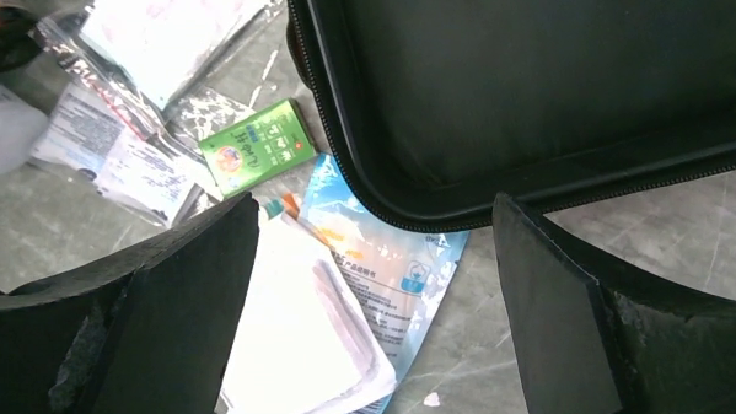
[request] What is the distance that the fingertips are from the blue packet?
A: 0.186 m
B: 0.091 m
C: 0.063 m
D: 0.130 m
[reply] D
